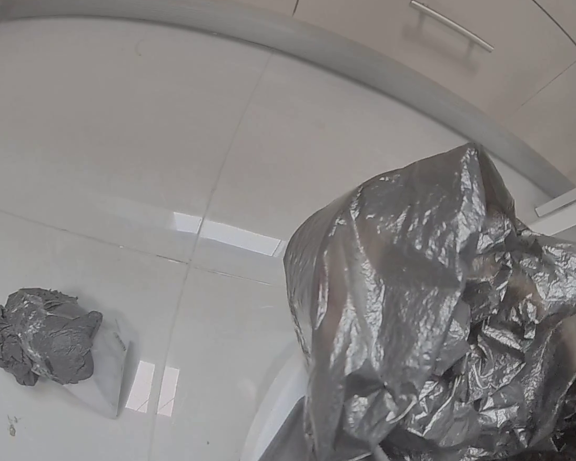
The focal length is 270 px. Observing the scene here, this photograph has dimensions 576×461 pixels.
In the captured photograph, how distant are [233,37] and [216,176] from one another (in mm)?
344

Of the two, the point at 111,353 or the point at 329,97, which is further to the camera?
the point at 329,97

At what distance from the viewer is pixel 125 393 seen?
25.6 cm

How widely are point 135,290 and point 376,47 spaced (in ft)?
1.69

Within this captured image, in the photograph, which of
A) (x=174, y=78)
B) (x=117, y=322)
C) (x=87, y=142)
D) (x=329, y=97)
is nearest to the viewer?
(x=117, y=322)

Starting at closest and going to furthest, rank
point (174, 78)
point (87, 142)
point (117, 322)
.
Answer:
point (117, 322) → point (87, 142) → point (174, 78)

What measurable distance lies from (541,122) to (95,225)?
2.625 ft

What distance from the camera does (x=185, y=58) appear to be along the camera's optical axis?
45.3 centimetres

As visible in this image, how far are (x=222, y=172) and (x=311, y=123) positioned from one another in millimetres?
181

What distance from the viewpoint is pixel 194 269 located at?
327mm

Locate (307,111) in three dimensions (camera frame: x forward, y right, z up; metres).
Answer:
(0.466, 0.032, 0.211)

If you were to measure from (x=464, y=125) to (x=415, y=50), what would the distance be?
0.845 ft

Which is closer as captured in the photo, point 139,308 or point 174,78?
point 139,308

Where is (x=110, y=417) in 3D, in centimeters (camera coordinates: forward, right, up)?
(23.8, -20.8, -20.4)

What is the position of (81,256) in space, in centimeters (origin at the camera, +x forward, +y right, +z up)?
(30.0, -26.1, -2.7)

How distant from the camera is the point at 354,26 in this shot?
1.258ft

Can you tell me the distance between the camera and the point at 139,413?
0.25 metres

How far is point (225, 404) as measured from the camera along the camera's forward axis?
27.6 centimetres

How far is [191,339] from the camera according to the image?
0.30 meters

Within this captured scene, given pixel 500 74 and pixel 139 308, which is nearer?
pixel 139 308

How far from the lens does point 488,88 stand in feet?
1.30

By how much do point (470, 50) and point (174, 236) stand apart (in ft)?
1.77

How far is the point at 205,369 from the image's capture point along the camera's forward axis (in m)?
0.29
